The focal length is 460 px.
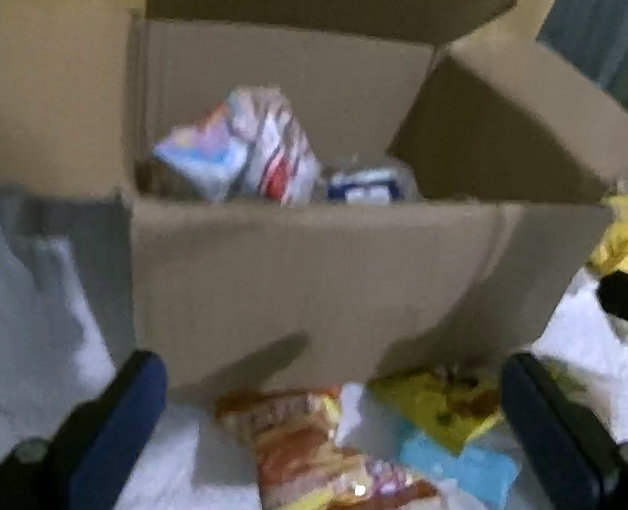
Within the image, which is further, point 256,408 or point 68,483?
point 256,408

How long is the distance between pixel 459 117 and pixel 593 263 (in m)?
0.181

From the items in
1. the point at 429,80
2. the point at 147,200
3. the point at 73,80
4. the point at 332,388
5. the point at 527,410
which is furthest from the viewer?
the point at 429,80

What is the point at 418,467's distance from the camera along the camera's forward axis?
19.7cm

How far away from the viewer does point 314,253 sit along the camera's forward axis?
0.535 ft

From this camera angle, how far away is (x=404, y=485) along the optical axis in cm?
16.9

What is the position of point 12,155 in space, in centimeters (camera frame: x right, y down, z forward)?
(-11.3, -3.6, 14.1)

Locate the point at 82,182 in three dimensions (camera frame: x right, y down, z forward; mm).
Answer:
(-79, -24, 140)

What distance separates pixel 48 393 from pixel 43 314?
2.11 inches

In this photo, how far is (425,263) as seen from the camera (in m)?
0.186

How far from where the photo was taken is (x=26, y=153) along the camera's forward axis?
14.4 centimetres

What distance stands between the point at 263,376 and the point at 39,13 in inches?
11.07

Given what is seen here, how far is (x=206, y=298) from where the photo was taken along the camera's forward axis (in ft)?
0.521

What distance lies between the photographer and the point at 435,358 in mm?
240

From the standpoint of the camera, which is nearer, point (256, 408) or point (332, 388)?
point (256, 408)

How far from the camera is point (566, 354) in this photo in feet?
1.020

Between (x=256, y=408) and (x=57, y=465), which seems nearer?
(x=57, y=465)

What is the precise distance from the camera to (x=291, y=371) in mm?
201

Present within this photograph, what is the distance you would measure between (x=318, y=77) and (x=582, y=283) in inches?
11.47

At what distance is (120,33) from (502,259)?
0.255 meters

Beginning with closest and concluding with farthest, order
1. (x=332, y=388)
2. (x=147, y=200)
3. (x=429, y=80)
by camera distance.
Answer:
(x=147, y=200), (x=332, y=388), (x=429, y=80)

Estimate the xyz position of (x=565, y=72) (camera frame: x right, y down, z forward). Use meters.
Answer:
(0.229, -0.165, 0.348)

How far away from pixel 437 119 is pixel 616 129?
0.541 feet
